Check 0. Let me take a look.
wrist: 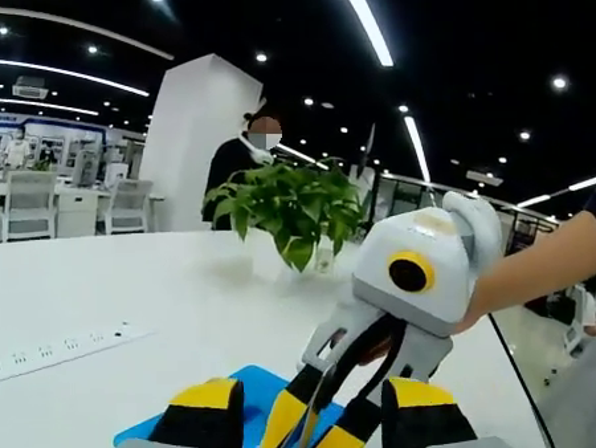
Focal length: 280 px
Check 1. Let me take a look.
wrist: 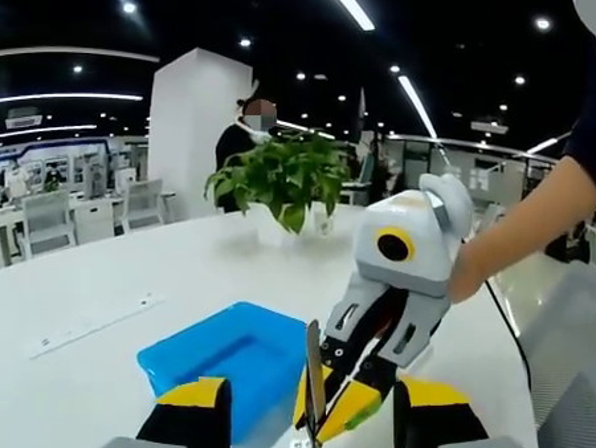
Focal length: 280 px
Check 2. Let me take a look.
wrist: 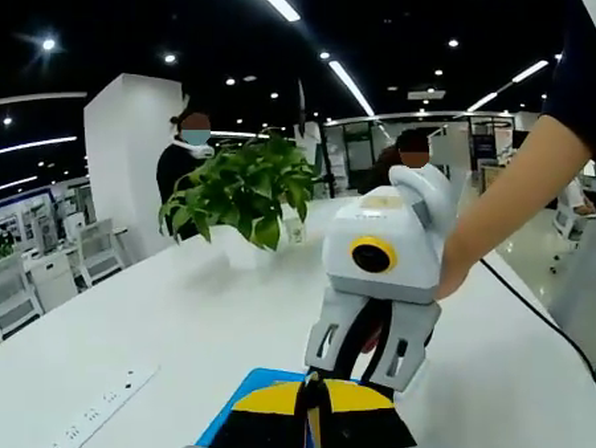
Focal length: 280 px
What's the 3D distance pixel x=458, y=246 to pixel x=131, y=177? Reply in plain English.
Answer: About 319.3 cm.
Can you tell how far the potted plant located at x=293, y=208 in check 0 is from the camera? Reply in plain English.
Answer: About 62.3 cm from the camera.
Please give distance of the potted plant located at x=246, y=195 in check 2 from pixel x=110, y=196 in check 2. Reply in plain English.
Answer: About 308.9 cm, straight-line.
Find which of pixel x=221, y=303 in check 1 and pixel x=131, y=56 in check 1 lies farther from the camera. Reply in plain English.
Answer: Pixel x=131, y=56 in check 1, it's more distant.
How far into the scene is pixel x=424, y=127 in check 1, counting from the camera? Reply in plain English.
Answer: That's 519.2 cm.
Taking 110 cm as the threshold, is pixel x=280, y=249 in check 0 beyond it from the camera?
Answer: no
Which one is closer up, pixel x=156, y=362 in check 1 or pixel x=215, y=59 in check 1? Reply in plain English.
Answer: Pretty sure it's pixel x=156, y=362 in check 1.
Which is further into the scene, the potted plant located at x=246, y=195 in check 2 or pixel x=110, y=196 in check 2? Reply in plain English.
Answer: The more distant is pixel x=110, y=196 in check 2.
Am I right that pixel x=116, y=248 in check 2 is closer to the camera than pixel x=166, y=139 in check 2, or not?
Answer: yes
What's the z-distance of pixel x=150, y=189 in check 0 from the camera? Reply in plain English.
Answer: It's roughly 260.1 cm from the lens.
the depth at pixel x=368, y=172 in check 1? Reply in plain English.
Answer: Close to 208.4 cm.
